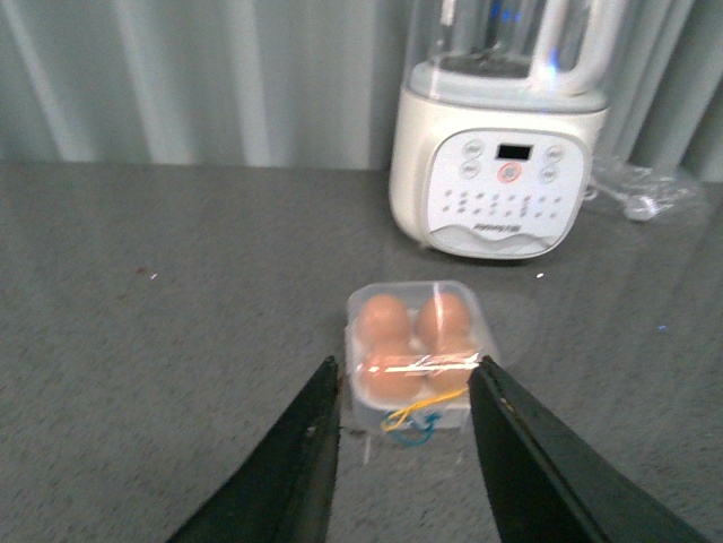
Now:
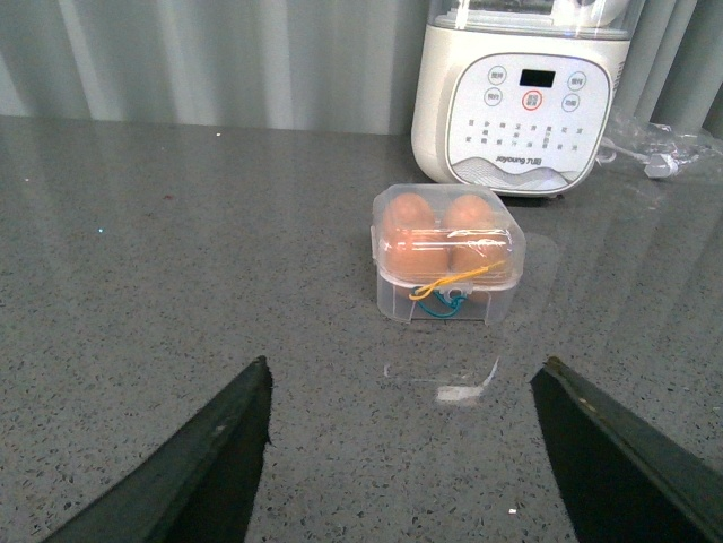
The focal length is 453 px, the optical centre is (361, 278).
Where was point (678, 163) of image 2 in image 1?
[657, 206]
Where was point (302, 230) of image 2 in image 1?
[279, 311]
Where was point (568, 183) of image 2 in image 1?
[547, 248]
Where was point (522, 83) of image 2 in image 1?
[499, 156]
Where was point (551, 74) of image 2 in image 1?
[529, 148]
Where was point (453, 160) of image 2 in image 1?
[431, 227]
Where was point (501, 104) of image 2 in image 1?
[477, 176]
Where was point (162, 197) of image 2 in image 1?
[135, 270]
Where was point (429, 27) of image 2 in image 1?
[404, 92]
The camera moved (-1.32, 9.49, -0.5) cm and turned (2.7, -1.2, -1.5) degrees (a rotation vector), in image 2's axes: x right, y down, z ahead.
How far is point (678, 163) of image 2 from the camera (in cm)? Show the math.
In image 1: (657, 206)
Lens distortion: small
With the camera's turn undone = (657, 206) rotated by (-2.7, 1.2, 1.5) degrees = (670, 235)
Disparity in y = 235 - 163 = 72 px
Pixels from centre = 235 - 278 = -43 px
Depth = (focal length × move down - pixels from centre × move ahead) / disparity = (453 × 9.49 - (-43) × (-0.5)) / 72 = (4298.97 - 21.5) / 72 = 4277.47 / 72 = 59.4 cm
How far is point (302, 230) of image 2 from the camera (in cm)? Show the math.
In image 1: (279, 311)
Lens distortion: small
With the camera's turn undone = (279, 311) rotated by (-2.7, 1.2, 1.5) degrees = (287, 330)
Disparity in y = 330 - 230 = 100 px
Pixels from centre = 330 - 278 = 52 px
Depth = (focal length × move down - pixels from centre × move ahead) / disparity = (453 × 9.49 - 52 × (-0.5)) / 100 = (4298.97 - (-26)) / 100 = 4324.97 / 100 = 43.2 cm
